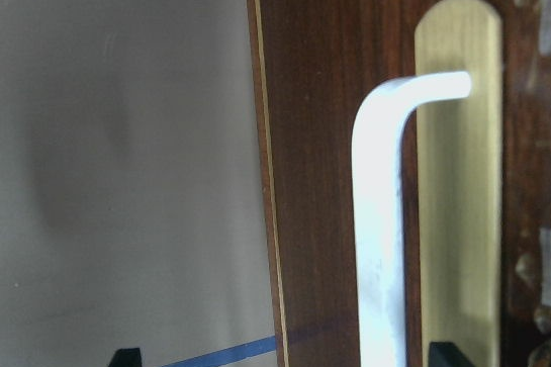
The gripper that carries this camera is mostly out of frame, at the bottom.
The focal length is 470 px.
Query: please estimate depth for the white handle
Result: 12.4 centimetres
Query: What left/right and up/down correction puts the white handle dead ahead of the jaws?
Result: right 2.5 centimetres; up 8.1 centimetres
